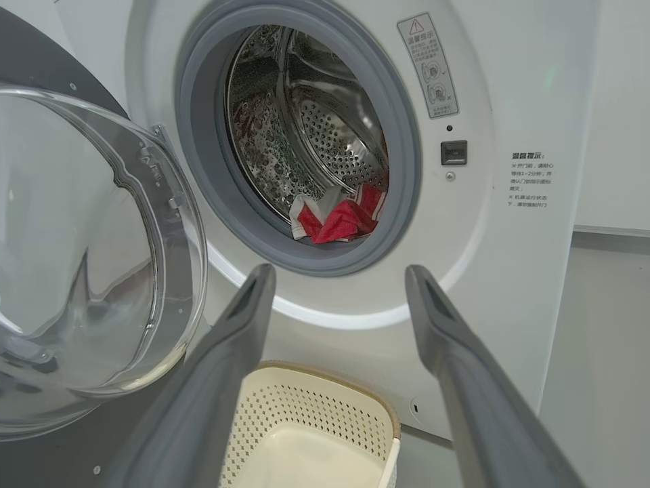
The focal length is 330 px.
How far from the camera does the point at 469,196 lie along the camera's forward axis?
1.006 feet

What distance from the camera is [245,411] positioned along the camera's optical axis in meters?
0.535

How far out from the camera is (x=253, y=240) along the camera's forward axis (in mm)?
493

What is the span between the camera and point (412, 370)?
448 millimetres

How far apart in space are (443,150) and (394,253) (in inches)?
5.03

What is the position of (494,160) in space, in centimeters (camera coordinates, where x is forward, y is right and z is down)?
(26.8, 13.4, -6.6)

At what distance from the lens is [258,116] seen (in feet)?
2.320

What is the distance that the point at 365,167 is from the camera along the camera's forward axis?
0.759 m

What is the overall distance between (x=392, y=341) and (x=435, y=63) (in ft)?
1.030

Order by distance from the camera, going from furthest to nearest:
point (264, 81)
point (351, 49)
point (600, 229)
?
point (600, 229) > point (264, 81) > point (351, 49)

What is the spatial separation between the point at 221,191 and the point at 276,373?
307 mm

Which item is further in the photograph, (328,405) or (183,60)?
(328,405)

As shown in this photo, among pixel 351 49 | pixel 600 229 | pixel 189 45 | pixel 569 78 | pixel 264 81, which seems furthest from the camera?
pixel 600 229

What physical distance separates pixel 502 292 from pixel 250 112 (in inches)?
22.54

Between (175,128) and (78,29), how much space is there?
0.521 ft

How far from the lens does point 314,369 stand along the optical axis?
0.520 metres

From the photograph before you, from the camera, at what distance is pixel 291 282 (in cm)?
49.9

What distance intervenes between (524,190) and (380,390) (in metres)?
0.369

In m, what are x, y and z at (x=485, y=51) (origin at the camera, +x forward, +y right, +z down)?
(0.235, 0.109, -0.131)

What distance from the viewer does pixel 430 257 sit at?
359 mm

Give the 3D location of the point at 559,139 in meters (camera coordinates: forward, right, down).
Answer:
(0.240, 0.166, -0.074)

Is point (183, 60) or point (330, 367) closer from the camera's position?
point (183, 60)

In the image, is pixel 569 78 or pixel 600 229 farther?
pixel 600 229
